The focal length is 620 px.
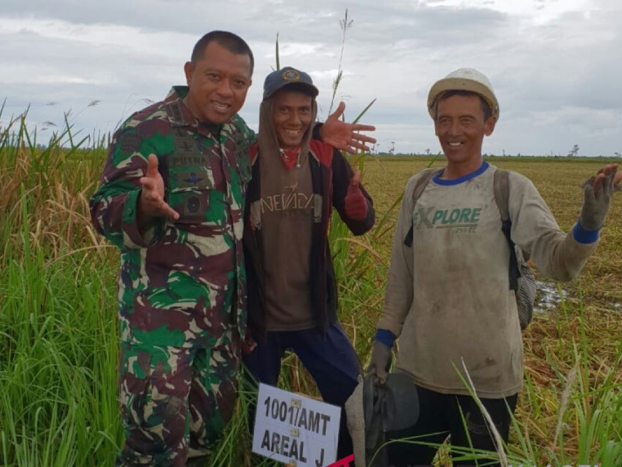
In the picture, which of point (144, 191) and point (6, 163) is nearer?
point (144, 191)

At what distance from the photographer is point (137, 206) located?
5.81 feet

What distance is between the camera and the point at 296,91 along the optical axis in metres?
2.08

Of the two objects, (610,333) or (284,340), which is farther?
(610,333)

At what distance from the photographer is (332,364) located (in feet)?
7.44

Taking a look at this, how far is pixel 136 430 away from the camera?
1912 millimetres

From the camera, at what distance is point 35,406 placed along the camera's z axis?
7.93 feet

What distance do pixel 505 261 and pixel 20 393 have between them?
1854 millimetres

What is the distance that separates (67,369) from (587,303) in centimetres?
444

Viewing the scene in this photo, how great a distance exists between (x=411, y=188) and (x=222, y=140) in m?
0.64

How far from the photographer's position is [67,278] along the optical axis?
3132mm

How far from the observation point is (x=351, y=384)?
229cm

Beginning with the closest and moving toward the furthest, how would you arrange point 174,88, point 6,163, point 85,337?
point 174,88
point 85,337
point 6,163

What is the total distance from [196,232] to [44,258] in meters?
2.02

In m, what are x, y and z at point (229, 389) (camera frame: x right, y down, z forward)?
(-0.27, 0.52, 2.07)

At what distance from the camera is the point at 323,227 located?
7.15 ft

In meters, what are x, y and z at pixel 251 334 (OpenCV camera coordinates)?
(-0.21, 0.36, 2.19)

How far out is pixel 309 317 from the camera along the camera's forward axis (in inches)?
86.7

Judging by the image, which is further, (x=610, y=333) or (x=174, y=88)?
(x=610, y=333)

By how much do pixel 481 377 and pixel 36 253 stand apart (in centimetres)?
280

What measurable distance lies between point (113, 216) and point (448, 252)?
100 cm

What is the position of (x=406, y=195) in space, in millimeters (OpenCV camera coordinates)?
(310, -124, 2005)

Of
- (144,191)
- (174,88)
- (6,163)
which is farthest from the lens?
(6,163)
